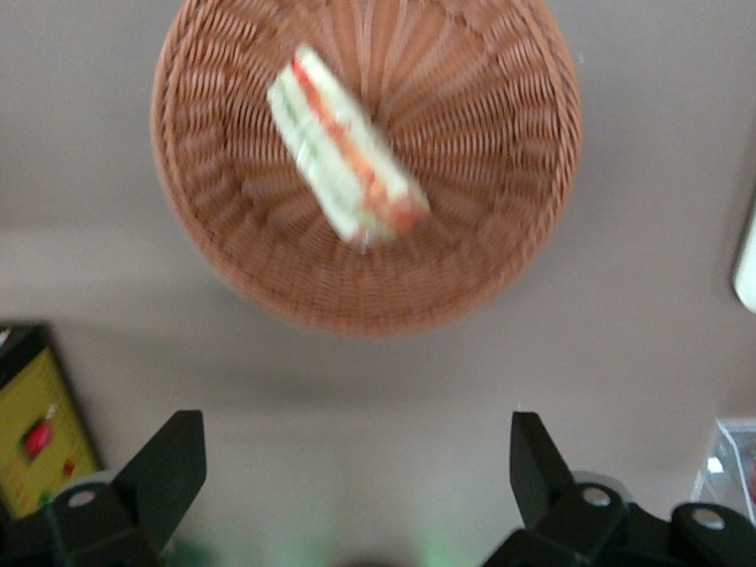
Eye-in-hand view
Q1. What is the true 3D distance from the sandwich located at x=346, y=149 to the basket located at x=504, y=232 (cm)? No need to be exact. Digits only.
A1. 15

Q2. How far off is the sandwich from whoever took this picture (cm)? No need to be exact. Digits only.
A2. 31

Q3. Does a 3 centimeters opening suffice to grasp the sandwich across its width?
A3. No

